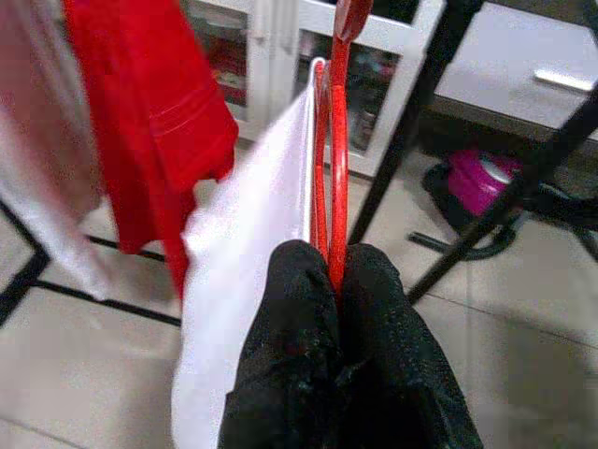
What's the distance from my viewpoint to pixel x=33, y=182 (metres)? 0.428 m
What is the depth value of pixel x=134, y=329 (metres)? 0.822 m
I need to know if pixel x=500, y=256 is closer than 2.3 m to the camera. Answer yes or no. yes
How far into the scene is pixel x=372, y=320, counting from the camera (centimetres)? 6.7 cm
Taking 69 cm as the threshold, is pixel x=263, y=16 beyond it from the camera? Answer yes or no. yes
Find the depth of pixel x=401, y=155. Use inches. 17.1 in
